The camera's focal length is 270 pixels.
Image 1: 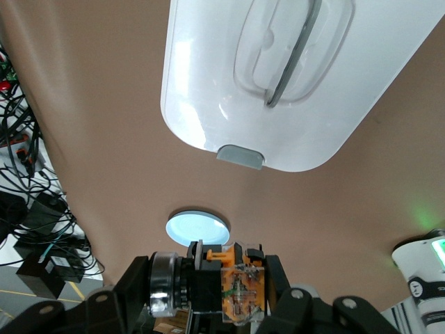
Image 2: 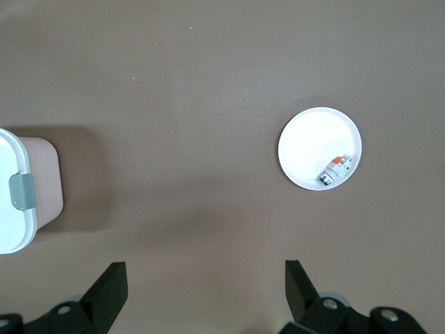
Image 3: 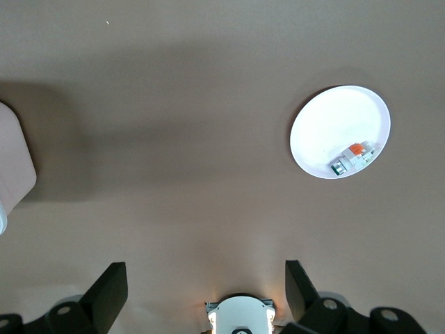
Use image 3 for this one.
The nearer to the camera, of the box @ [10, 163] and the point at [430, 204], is the box @ [10, 163].
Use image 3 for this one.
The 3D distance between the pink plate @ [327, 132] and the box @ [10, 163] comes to 57 centimetres.
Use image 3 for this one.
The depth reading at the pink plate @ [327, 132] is 51 centimetres.
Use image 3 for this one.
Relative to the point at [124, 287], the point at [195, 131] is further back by 37 centimetres.
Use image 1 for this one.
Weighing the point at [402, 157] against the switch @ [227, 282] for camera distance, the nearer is the switch @ [227, 282].
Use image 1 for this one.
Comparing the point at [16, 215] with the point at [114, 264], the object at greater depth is the point at [114, 264].
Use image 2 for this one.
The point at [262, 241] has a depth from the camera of 65 centimetres.
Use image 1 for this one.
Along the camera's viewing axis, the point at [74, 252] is 95 centimetres out.
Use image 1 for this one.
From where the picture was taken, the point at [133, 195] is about 71 centimetres away.
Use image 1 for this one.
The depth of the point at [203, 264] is 14 centimetres.
